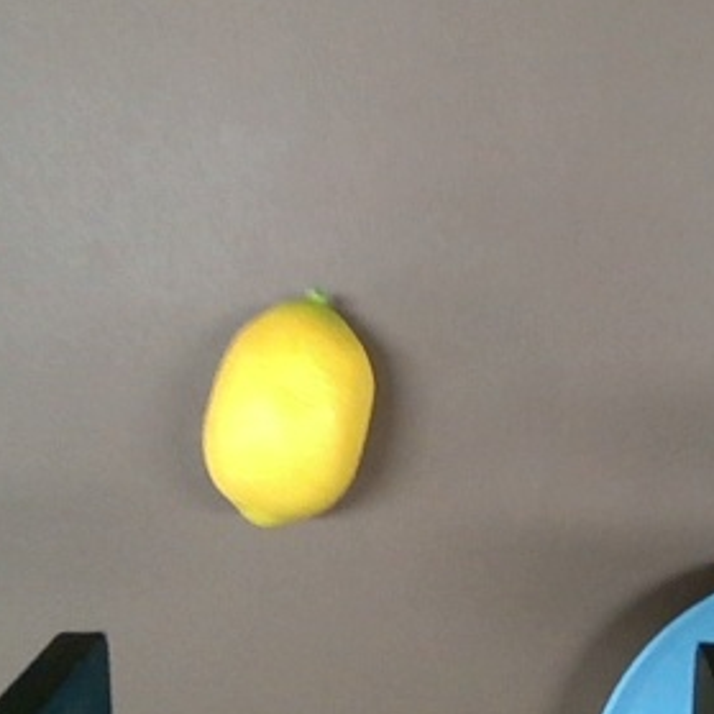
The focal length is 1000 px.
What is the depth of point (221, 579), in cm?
42.4
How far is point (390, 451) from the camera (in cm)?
42.3
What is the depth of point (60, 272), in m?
0.422
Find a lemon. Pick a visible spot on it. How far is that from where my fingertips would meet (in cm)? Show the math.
Where the fingertips would meet: pixel (403, 690), depth ≈ 16.4 cm
Lemon: pixel (290, 400), depth ≈ 34.8 cm
Ahead = object depth - fingertip depth = 34.8 - 16.4 = 18.4 cm
Right of the fingertips ≈ -5.1 cm
Down from the fingertips ≈ -3.3 cm
Total distance = √(ahead² + right² + down²) = √(18.4² + (-5.1)² + (-3.3)²) = 19.4 cm
